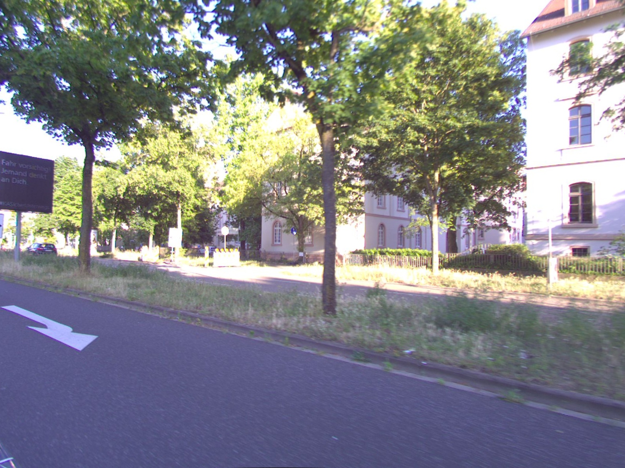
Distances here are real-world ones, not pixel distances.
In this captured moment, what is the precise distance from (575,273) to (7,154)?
87.6 feet

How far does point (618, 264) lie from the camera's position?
17507 millimetres

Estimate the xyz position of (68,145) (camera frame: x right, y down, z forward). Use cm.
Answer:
(-817, -290, 1248)

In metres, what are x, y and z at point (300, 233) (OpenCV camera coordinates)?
(-1.00, -0.03, 31.29)

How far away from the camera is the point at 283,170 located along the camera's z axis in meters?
31.4

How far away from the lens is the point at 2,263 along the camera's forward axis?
1833 cm

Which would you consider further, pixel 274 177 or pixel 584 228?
pixel 274 177

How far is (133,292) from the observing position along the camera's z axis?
866 centimetres

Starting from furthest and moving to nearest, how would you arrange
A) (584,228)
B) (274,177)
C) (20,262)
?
(274,177), (584,228), (20,262)

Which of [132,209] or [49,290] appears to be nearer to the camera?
[49,290]

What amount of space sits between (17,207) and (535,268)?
25.1m

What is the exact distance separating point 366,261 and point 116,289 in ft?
62.1

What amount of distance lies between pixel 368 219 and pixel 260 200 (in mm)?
11339

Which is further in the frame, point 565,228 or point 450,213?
point 565,228

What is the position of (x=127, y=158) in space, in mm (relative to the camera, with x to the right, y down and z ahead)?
(-17336, -6904, 35336)

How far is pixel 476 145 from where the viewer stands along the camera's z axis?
15.5 m

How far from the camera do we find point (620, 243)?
1822 centimetres

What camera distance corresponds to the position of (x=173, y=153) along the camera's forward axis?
35722mm

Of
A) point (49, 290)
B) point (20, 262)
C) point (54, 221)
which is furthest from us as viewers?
point (54, 221)

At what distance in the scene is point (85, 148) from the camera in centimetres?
1243

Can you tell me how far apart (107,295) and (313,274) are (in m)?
12.6

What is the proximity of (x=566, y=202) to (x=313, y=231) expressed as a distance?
18.0 meters

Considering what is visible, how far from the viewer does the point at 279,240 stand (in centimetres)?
3820
